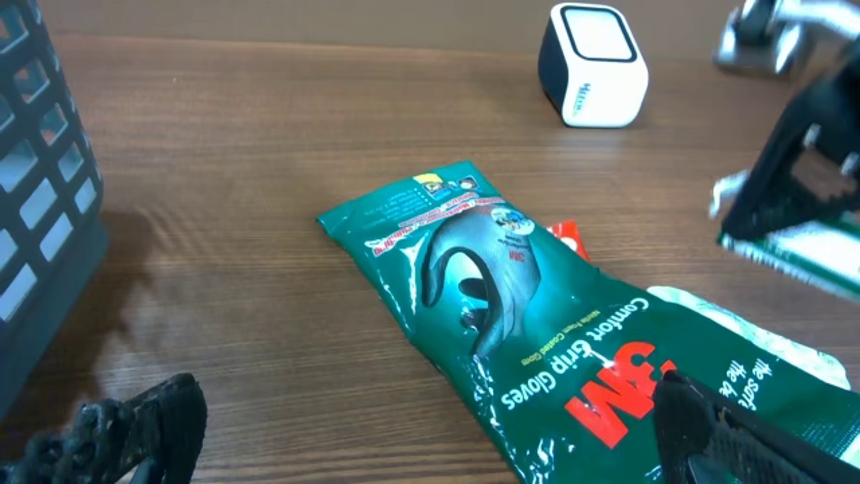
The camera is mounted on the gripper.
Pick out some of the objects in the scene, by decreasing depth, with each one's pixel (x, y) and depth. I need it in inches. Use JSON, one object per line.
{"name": "white black cube speaker", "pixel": [593, 69], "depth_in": 17.0}
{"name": "red packet", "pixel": [567, 231], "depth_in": 12.9}
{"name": "gray plastic basket", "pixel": [53, 239], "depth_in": 8.6}

